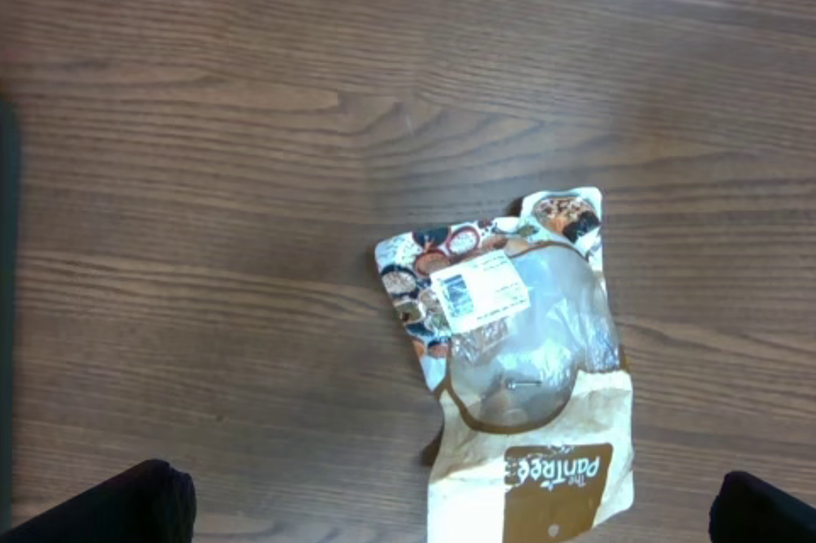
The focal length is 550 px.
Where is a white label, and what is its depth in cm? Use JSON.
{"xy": [482, 291], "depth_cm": 31.7}
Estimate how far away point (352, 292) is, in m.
0.362
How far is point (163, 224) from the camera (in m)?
0.354
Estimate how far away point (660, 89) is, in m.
0.365
